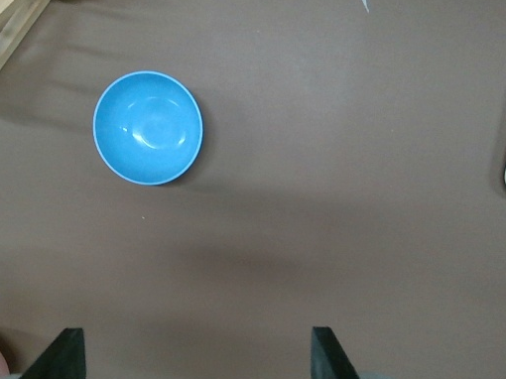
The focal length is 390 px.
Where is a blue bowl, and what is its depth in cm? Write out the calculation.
Pixel: (148, 126)
Endpoints: (107, 87), (188, 168)
Apparent size = √((188 − 107)² + (168 − 87)²) = 115 px
True size ≈ 13.5 cm
Depth = focal length × true size / apparent size = 390 × 13.5 / 115 = 45.8 cm
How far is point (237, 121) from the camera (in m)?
0.496
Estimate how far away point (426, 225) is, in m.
0.491
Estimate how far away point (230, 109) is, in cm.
49.5
